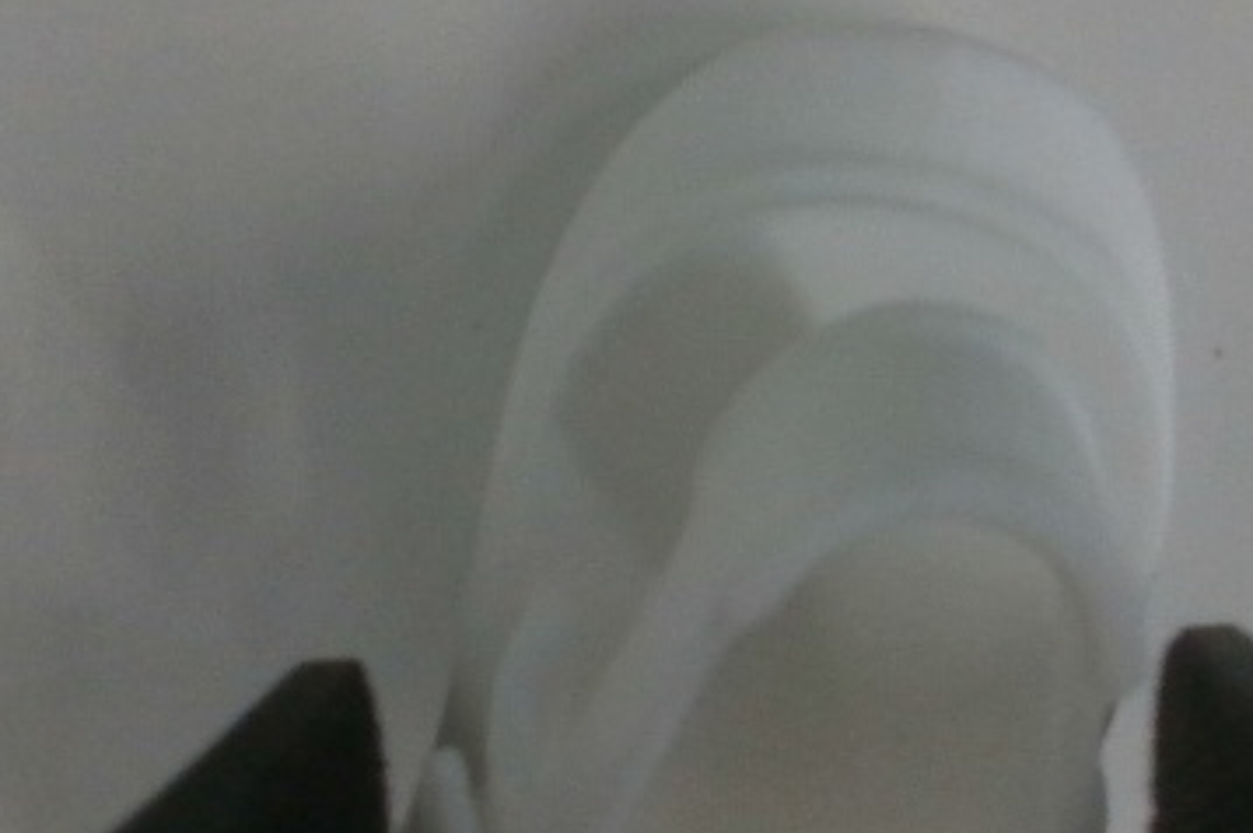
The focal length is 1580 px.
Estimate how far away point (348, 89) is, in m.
0.124
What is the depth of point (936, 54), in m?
0.122
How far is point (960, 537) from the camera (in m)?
0.123
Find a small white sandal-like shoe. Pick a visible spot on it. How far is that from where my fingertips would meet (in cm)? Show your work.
Where the fingertips would meet: pixel (779, 784), depth ≈ 11.9 cm
Small white sandal-like shoe: pixel (803, 663), depth ≈ 12.3 cm
Ahead = object depth − fingertip depth = 12.3 − 11.9 = 0.4 cm
Right of the fingertips ≈ 0.2 cm
Down from the fingertips ≈ -0.9 cm
Distance = √(ahead² + right² + down²) = √(0.4² + 0.2² + (-0.9)²) = 1.0 cm
